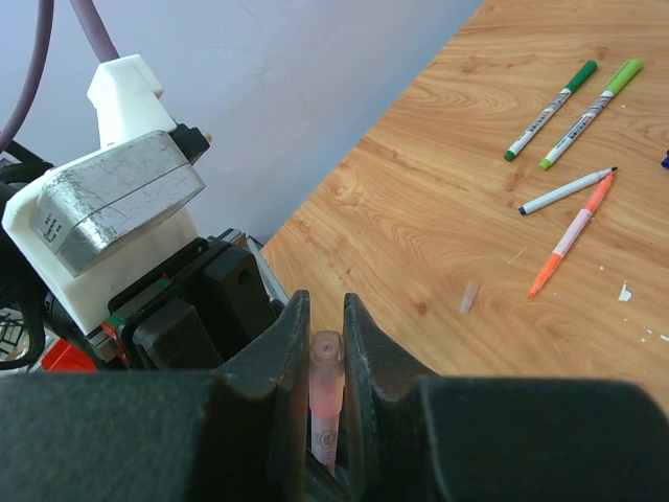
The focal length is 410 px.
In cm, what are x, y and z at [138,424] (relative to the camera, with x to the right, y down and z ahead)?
(-1.5, 1.4, 3.1)

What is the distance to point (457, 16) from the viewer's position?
28.70 inches

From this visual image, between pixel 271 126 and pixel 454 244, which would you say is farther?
pixel 271 126

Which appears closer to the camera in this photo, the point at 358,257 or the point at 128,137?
the point at 128,137

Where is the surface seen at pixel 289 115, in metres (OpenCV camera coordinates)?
(-0.072, -0.224, 0.686)

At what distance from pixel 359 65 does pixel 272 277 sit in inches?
15.42

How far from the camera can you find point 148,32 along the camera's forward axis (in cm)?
56.1

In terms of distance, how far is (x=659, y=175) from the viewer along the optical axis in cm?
33.7

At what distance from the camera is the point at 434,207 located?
48.8 centimetres

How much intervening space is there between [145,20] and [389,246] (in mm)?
453

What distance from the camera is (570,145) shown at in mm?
410

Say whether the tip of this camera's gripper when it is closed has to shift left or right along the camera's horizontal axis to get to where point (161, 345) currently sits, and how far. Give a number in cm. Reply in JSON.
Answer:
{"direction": "left", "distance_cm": 5.3}

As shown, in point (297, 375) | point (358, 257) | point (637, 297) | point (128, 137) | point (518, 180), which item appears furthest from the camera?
point (358, 257)

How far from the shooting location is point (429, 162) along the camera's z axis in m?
0.540

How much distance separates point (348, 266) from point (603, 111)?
12.80 inches

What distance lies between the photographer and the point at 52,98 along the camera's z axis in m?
0.546

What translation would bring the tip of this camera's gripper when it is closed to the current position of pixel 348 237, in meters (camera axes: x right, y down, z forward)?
(0.030, -0.034, 0.415)

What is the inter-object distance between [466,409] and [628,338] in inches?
13.00

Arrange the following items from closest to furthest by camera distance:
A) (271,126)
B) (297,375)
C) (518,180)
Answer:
(297,375) → (518,180) → (271,126)

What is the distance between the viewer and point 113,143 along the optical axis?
12.1 centimetres

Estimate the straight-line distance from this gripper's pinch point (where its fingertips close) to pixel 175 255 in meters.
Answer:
0.066

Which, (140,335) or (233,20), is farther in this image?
(233,20)

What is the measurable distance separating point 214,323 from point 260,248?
0.572 metres

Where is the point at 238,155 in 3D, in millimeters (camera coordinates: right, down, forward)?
(-156, -156, 682)

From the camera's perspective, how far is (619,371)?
280mm

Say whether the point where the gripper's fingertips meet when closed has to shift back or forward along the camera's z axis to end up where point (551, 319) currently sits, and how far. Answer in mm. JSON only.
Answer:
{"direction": "forward", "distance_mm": 181}

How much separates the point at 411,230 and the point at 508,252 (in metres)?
0.129
